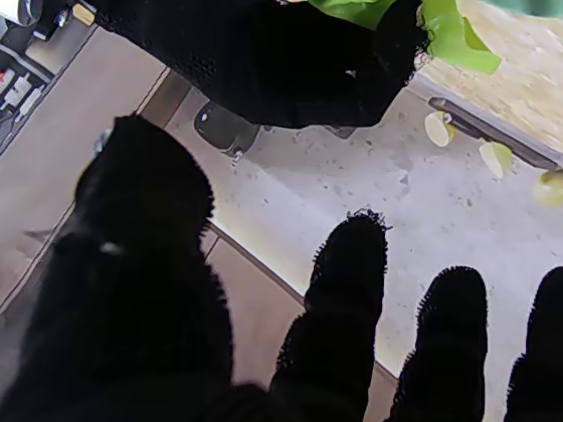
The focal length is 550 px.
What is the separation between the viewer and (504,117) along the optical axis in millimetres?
543

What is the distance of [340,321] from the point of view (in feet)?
0.411

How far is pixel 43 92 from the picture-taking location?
95.8 cm

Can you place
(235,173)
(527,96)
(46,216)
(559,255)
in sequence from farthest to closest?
(46,216) > (235,173) > (559,255) > (527,96)

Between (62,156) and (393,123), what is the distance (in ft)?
1.688

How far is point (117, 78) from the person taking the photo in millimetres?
897

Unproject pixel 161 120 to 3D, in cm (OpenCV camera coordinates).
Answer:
(-16.6, -13.2, 84.1)

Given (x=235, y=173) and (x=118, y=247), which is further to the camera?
(x=235, y=173)

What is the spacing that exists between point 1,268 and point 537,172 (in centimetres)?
77.7

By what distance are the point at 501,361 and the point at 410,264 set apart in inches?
6.01

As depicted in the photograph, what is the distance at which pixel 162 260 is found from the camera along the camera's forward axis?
7.5 centimetres

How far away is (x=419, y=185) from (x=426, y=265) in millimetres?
100

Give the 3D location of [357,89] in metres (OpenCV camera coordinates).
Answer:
(0.038, -0.060, 0.267)

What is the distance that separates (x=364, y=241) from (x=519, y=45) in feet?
0.956

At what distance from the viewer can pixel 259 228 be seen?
0.766 meters

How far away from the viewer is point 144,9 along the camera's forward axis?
9.75 inches

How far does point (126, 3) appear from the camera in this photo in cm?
25.1

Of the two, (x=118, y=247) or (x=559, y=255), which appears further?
(x=559, y=255)

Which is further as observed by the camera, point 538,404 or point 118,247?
point 538,404

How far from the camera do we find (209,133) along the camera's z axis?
0.810 metres

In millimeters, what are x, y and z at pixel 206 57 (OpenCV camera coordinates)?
(-31, -67, 250)

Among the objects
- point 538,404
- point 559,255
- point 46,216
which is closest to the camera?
point 538,404

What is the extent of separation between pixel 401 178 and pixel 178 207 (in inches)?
24.37
